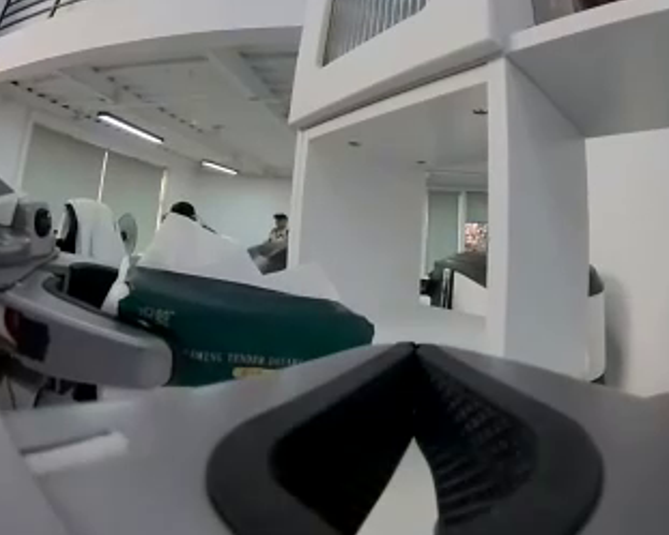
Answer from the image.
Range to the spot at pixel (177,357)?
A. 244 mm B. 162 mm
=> B. 162 mm
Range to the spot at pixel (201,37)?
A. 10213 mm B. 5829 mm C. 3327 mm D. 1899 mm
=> D. 1899 mm
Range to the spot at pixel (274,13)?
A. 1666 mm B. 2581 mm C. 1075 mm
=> A. 1666 mm
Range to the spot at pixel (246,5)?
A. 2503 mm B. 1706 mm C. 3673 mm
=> B. 1706 mm
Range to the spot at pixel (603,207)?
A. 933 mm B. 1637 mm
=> A. 933 mm
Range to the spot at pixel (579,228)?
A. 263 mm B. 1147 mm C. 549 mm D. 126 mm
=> A. 263 mm
